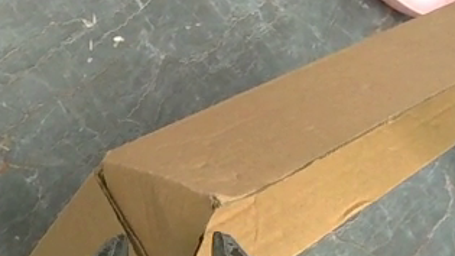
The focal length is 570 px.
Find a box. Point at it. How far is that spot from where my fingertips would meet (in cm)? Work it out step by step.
Where the fingertips would meet: pixel (169, 246), depth ≈ 14.9 cm
Box: pixel (272, 167), depth ≈ 17.2 cm
Forward = object depth - fingertip depth = 17.2 - 14.9 = 2.3 cm
Right of the fingertips ≈ 3.1 cm
Down from the fingertips ≈ -2.1 cm
Straight-line distance = sqrt(forward^2 + right^2 + down^2) = sqrt(2.3^2 + 3.1^2 + (-2.1)^2) = 4.4 cm
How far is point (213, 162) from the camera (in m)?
0.177
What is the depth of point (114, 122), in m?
0.403
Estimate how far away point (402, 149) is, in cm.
25.7
